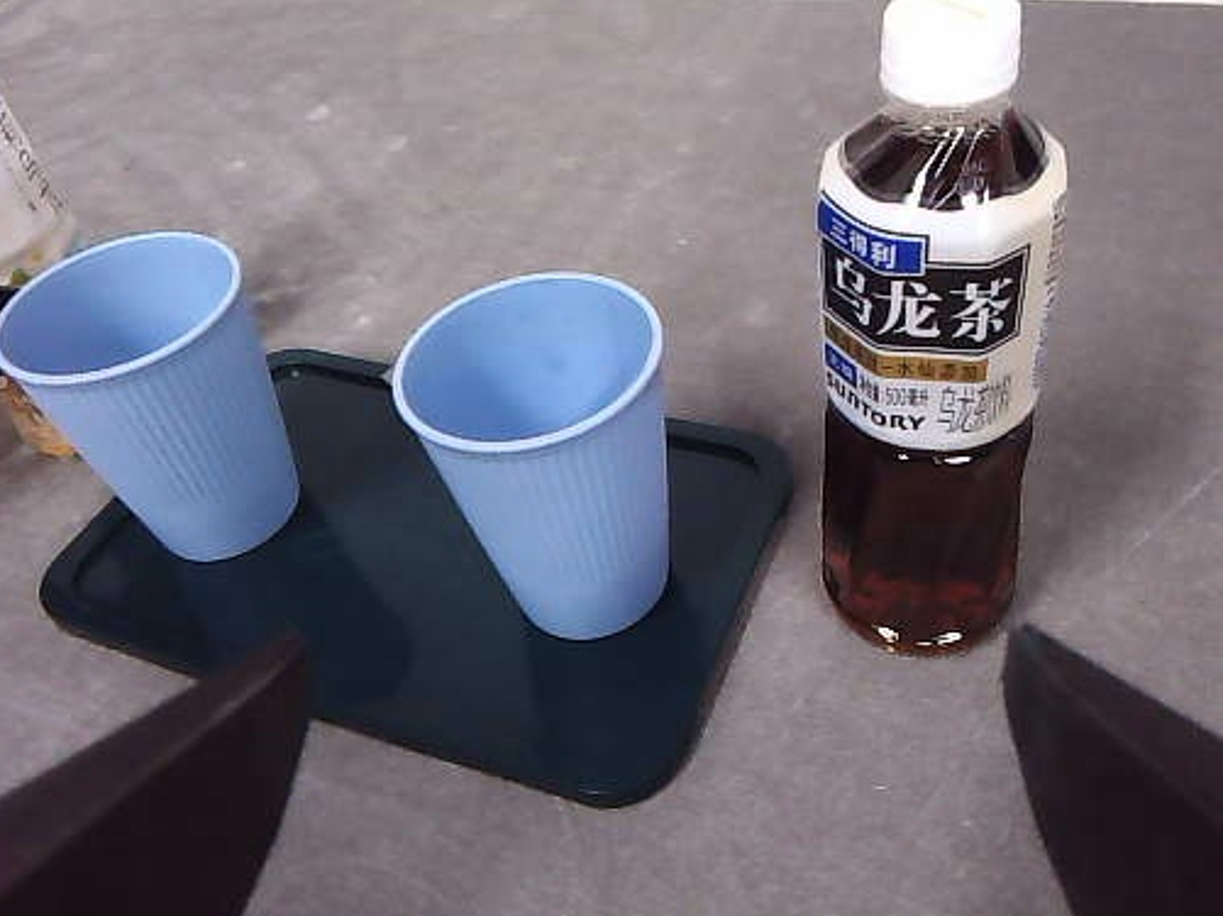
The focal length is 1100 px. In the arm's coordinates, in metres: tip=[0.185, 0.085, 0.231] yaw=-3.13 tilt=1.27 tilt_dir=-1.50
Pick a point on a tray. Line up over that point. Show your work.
Tray: pixel (687, 675)
Where the gripper would land: below the picture
Error right in the picture ≈ -0.026 m
Error up in the picture ≈ 0.151 m
Picture right, in the arm's axes = (cos(yaw), sin(yaw)) = (cos(-3.13), sin(-3.13)) = (-1.000, -0.012)
Picture up, in the arm's axes = (-sin(yaw), cos(yaw)) = (0.012, -1.000)
Move = error right · picture right + error up · picture up = -0.026 · (-1.000, -0.012) + 0.151 · (0.012, -1.000) = (0.028, -0.151) m
New position = tip + move = (0.185, 0.085) + (0.028, -0.151) = (0.213, -0.066) m
Distance to move = √(0.028² + (-0.151)²) = 0.154 m
Lined up already (within 0.02 m)? 0.154 ≥ 0.02, so no
